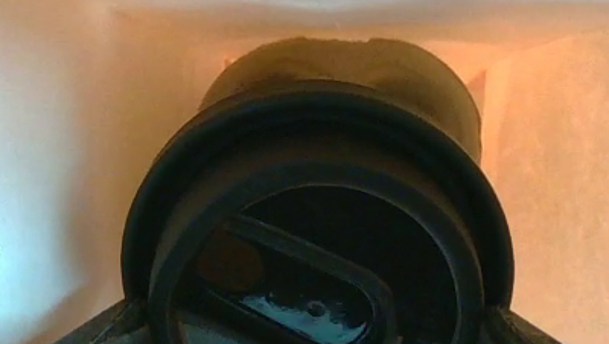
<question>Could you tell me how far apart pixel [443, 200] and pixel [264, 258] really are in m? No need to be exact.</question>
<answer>0.04 meters</answer>
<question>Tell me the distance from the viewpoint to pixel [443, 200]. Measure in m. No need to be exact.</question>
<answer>0.12 meters</answer>
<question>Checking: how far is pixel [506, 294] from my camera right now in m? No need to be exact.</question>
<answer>0.13 meters</answer>
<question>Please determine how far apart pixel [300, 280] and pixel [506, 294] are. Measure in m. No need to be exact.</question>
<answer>0.04 meters</answer>
